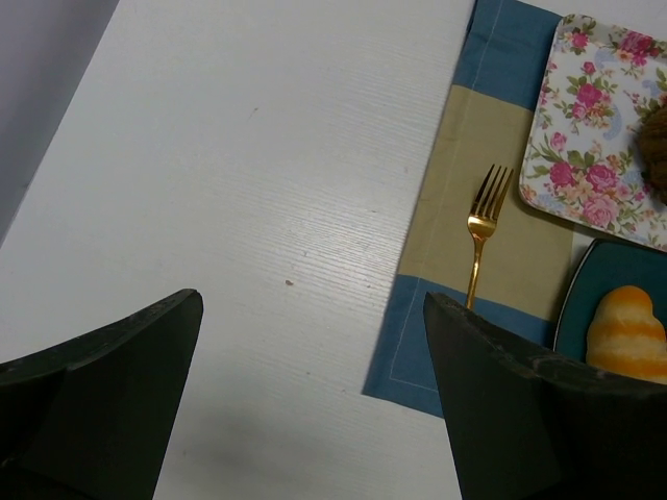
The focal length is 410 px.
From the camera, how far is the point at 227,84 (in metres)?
0.393

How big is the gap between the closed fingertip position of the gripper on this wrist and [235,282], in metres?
0.225

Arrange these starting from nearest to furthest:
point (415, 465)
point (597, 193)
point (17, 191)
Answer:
1. point (415, 465)
2. point (17, 191)
3. point (597, 193)

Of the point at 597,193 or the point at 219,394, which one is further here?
the point at 597,193

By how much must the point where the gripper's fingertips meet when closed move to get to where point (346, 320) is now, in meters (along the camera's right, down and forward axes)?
(0.024, 0.042, 0.211)

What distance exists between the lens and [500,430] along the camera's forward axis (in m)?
0.087

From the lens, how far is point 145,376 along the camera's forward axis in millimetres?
105

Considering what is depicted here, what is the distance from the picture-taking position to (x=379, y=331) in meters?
0.360

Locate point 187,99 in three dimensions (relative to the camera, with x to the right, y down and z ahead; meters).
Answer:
(-0.132, -0.148, 0.389)

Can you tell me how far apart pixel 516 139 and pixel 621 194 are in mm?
114

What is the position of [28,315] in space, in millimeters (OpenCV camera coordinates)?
(-256, 53, 348)

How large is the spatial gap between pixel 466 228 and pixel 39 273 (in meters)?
0.384

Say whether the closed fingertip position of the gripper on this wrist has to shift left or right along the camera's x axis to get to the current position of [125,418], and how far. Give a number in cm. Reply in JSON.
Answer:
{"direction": "left", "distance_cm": 4.2}

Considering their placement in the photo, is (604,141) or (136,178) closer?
(136,178)

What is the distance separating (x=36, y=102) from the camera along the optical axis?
14.90 inches

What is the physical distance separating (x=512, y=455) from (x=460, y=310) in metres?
0.047

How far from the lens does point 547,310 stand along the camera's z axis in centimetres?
36.7

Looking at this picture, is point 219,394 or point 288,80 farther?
point 288,80

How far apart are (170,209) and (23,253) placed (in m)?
0.133

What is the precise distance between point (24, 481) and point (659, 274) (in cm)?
45.6

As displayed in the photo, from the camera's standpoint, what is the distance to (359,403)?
0.349m

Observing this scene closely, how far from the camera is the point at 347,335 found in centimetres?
35.9

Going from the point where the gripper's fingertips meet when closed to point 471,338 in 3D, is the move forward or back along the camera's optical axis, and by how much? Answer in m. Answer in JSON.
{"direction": "back", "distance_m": 0.045}

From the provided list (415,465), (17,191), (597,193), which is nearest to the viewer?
(415,465)

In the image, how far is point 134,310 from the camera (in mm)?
353

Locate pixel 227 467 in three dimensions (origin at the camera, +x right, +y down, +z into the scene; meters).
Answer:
(-0.081, 0.176, 0.335)

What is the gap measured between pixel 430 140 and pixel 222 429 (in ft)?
1.058
